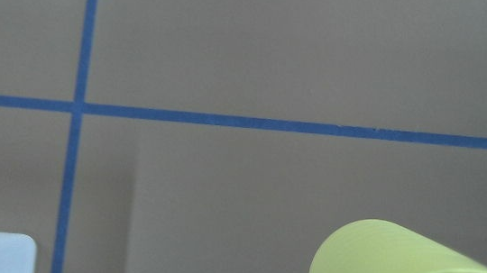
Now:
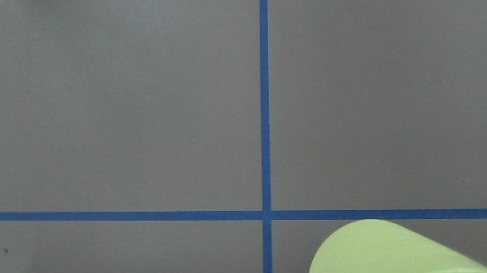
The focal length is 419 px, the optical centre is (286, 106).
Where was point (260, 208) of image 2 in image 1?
[70, 98]
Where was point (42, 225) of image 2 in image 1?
out of view
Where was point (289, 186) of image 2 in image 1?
[111, 76]
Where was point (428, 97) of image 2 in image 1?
out of view
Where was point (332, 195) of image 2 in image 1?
[160, 92]
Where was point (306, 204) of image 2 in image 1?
[127, 100]
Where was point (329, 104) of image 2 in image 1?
out of view
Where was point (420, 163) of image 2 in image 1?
[266, 67]
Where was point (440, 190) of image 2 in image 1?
[282, 99]
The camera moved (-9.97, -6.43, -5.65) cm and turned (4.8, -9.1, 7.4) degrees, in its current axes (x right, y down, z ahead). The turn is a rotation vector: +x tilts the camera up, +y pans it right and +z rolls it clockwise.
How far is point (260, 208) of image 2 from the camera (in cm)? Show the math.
Same point in image 1: (70, 98)
Lens distortion: small
With the camera's turn undone = (70, 98) rotated by (-4.8, 9.1, -7.4) degrees = (150, 155)
Shift in x = 150 - 260 = -110 px
Pixels from centre = 150 - 286 = -136 px
Depth = (focal length * move right - pixels from centre * move ahead) / shift = (419 * (-9.97) - (-136) * (-5.65)) / (-110) = (-4177.43 - 768.4) / (-110) = -4945.83 / (-110) = 45.0 cm
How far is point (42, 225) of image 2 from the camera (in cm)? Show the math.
Same point in image 1: out of view, so can't triangulate
Depth by eye ≈ 49.2 cm
